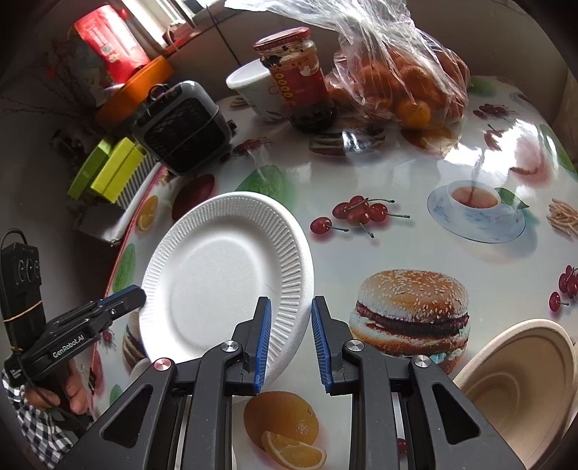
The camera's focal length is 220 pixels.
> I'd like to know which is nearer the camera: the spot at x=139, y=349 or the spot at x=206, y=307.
The spot at x=206, y=307.
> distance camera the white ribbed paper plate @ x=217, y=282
17.1 centimetres.
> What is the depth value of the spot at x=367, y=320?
14.9 centimetres.
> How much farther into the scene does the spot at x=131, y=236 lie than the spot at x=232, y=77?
6.7 centimetres.
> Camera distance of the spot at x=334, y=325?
9.3 centimetres.
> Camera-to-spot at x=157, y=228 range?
30.4 centimetres.
